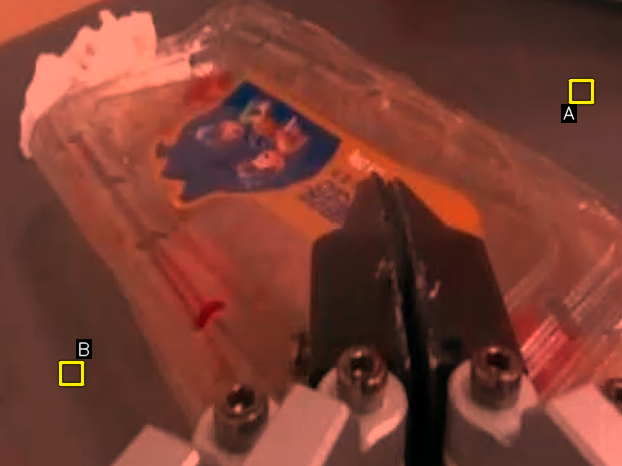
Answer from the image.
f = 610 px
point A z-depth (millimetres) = 257
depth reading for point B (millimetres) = 187
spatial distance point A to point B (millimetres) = 218
